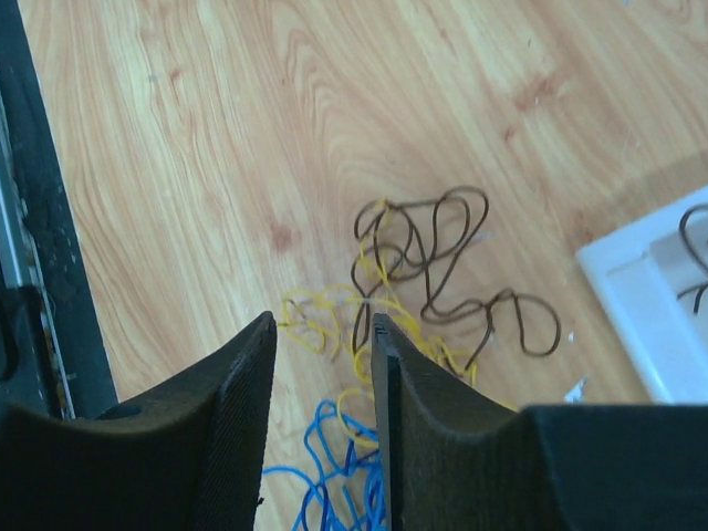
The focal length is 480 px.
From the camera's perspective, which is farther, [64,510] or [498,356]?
[498,356]

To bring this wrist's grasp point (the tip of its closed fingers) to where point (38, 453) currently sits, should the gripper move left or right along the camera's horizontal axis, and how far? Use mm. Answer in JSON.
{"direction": "left", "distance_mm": 17}

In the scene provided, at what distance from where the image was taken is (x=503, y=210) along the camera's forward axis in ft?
0.860

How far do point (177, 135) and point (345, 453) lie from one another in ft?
0.685

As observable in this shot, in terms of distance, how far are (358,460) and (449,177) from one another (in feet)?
0.522

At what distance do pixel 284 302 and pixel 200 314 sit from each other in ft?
0.158

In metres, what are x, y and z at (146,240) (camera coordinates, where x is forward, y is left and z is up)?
(0.275, 0.122, 0.015)

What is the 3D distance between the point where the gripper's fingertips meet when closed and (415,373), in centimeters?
5.8

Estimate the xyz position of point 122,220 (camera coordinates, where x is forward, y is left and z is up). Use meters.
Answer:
(0.279, 0.138, 0.027)

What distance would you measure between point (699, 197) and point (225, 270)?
0.735 feet

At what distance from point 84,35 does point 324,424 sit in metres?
0.295

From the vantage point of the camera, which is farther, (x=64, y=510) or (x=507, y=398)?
(x=507, y=398)

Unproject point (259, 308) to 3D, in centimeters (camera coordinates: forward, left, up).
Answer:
(26.1, 5.2, -2.3)

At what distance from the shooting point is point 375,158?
27.5cm

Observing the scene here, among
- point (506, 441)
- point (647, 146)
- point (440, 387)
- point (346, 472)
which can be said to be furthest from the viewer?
point (647, 146)

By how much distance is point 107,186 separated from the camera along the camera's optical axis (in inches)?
11.23

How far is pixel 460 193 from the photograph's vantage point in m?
0.266

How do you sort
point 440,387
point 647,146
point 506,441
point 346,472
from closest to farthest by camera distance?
point 506,441 < point 440,387 < point 346,472 < point 647,146

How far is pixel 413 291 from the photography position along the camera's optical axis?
0.257m

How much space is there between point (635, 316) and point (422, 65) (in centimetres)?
18.1

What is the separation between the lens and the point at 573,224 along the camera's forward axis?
0.844 ft

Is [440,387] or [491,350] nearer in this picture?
[440,387]

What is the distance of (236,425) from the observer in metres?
0.093

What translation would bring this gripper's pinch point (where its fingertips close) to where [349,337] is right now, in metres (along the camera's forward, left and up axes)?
(0.105, -0.006, -0.020)

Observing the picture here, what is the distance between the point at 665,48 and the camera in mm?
275

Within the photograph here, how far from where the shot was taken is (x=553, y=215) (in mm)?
259

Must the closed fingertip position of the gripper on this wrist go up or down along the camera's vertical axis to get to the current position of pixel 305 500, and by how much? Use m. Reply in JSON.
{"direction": "down", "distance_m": 0.099}
